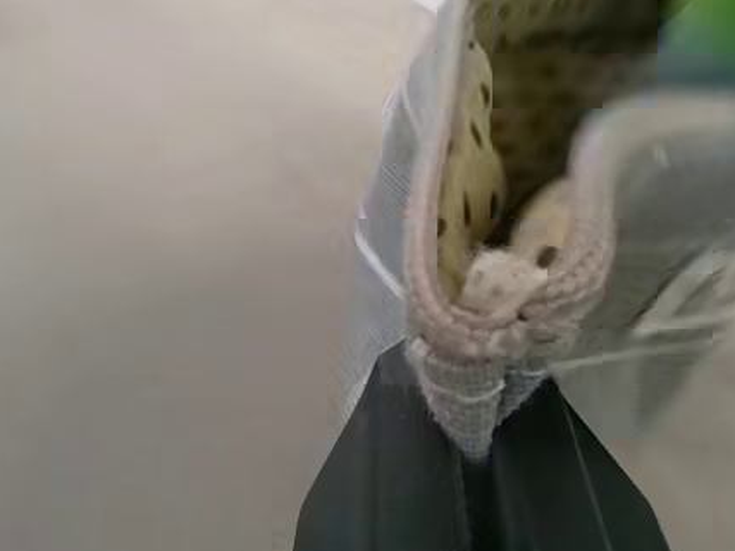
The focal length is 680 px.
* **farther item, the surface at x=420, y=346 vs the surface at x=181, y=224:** the surface at x=181, y=224
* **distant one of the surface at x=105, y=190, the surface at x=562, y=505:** the surface at x=105, y=190
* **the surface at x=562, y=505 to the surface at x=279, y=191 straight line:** 17.3 centimetres
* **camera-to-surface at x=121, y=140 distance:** 20.4 centimetres
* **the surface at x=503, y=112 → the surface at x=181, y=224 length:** 9.6 centimetres
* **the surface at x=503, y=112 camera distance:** 12.7 centimetres
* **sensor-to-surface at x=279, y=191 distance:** 22.0 centimetres
